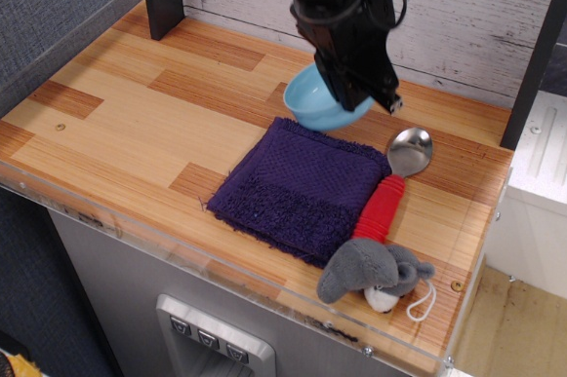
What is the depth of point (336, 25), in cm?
34.3
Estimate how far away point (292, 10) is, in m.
0.404
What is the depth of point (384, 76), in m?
0.357
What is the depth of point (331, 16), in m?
0.333
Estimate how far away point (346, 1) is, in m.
0.334
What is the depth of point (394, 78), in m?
0.354
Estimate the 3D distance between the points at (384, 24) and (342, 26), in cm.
3.9
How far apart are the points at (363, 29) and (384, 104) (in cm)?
5.0
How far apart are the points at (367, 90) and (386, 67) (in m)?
0.030
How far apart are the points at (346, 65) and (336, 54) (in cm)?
1.0
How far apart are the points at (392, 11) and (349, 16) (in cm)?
4.5
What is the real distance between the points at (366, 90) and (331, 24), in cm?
6.8
